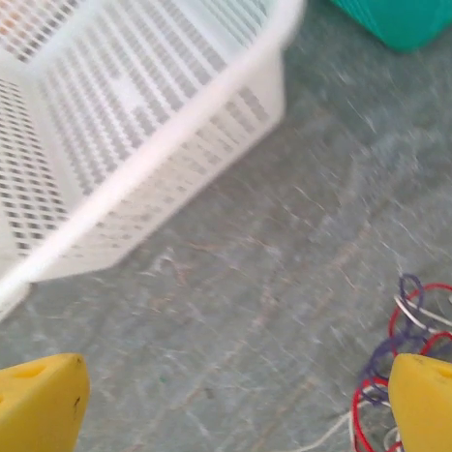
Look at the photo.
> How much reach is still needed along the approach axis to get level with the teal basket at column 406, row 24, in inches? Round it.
7 inches or so.
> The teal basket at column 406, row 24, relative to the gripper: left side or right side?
From what I can see, right.
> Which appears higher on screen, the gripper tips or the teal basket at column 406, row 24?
The teal basket at column 406, row 24 is higher in the image.
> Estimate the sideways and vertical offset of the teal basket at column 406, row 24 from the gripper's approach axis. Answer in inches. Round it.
Go 4 inches to the right and 3 inches up.
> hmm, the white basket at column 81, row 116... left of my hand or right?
Left, no doubt.
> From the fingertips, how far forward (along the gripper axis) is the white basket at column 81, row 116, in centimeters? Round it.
It's 31 centimeters.
